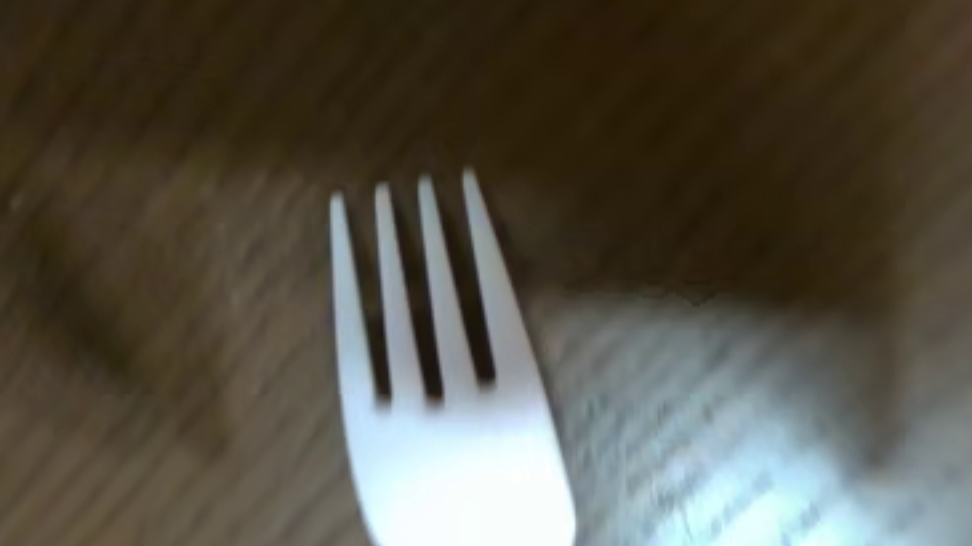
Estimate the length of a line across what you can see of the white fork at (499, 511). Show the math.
Physical size ≈ 2.8 cm
Edges: (375, 543), (569, 494)
Apparent size = sqrt((569 - 375)^2 + (543 - 494)^2) = 200 px
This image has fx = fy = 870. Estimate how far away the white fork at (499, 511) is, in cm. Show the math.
Depth = focal length * physical size / apparent size = 870 * 2.8 / 200 = 12.2 cm
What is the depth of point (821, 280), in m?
0.10
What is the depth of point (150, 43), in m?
0.10
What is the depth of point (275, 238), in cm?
10.3
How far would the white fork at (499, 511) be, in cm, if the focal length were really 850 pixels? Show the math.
Depth = focal length * physical size / apparent size = 850 * 2.8 / 200 = 11.9 cm
